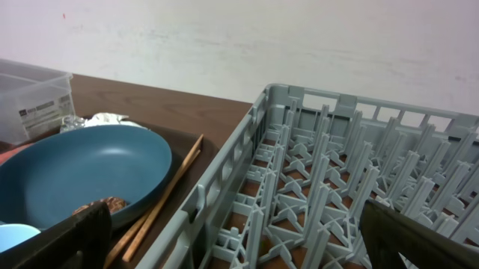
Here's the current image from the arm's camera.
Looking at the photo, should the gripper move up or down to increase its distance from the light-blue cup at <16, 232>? up
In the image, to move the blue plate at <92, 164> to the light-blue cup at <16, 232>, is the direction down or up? down
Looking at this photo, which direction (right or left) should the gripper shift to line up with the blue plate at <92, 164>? left
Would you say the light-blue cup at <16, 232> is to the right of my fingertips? nope
